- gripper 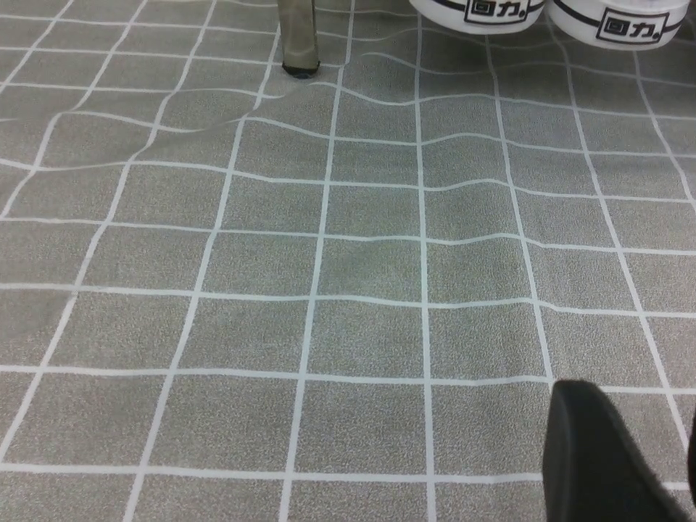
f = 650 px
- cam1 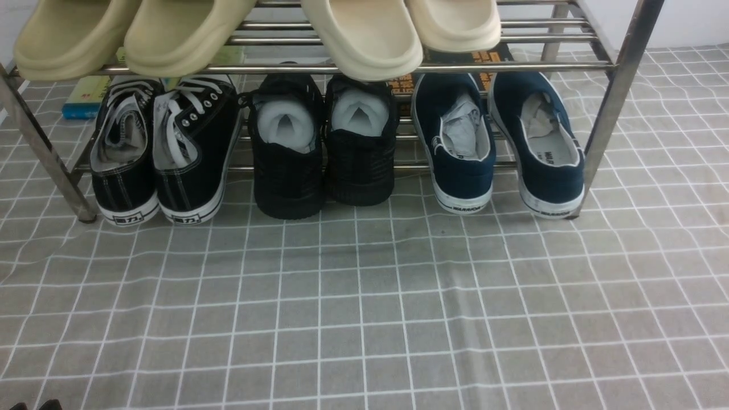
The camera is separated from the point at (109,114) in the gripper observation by 396 mm.
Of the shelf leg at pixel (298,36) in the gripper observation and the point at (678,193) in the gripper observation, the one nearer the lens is the point at (678,193) in the gripper observation.
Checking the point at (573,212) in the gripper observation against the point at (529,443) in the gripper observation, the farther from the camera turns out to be the point at (573,212) in the gripper observation.
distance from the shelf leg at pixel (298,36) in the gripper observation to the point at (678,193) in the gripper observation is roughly 247 mm
